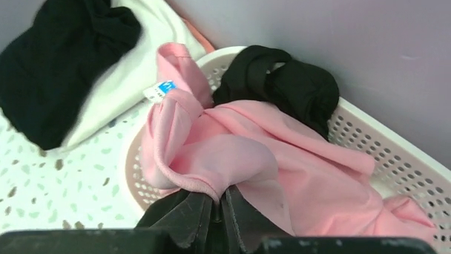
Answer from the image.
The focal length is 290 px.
- distance from fingertips to the white basket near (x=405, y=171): 25 cm
